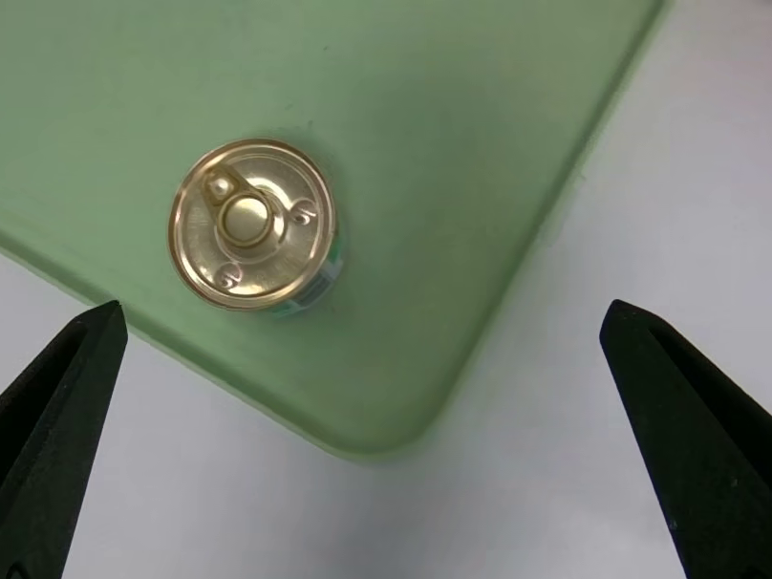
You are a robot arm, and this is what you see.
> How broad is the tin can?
65 mm
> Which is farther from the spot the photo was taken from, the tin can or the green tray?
The green tray
